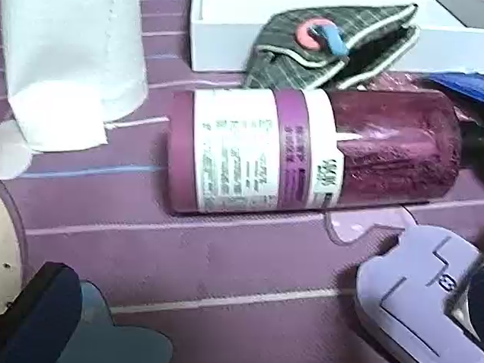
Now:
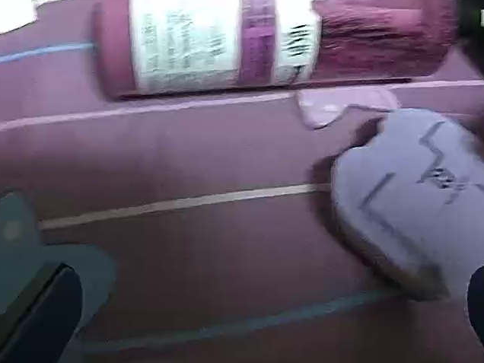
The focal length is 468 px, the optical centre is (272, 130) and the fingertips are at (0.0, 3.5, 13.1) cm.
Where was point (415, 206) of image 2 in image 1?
[423, 305]
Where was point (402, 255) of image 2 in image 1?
[410, 344]
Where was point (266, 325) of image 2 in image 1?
out of view
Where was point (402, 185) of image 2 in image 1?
[413, 287]
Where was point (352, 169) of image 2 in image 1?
[372, 274]
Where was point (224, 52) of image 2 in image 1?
[268, 182]
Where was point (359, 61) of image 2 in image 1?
[380, 188]
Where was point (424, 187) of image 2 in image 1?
[431, 289]
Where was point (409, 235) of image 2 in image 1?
[417, 328]
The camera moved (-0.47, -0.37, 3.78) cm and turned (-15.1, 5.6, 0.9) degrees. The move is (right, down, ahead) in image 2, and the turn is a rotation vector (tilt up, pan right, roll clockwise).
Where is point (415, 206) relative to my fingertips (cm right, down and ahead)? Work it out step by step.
Match in image 1: (423, 305)
Lens distortion: too large to triangulate
Depth ≈ 13.8 cm
Right of the camera ≈ 4.4 cm
Down from the camera ≈ 2.3 cm
Offset = (right, down, depth) - fingertips = (4.4, 2.3, 13.8) - (0.0, 3.5, 13.1) = (4.4, -1.2, 0.7) cm
Would closing now pinch that exact spot? maybe
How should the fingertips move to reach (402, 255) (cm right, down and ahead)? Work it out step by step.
Match in image 1: (410, 344)
Lens distortion: too large to triangulate
Depth ≈ 13.1 cm
Right of the camera ≈ 3.8 cm
Down from the camera ≈ 3.7 cm
Offset = (right, down, depth) - fingertips = (3.8, 3.7, 13.1) - (0.0, 3.5, 13.1) = (3.8, 0.2, 0.0) cm
Would closing now pinch that exact spot? maybe
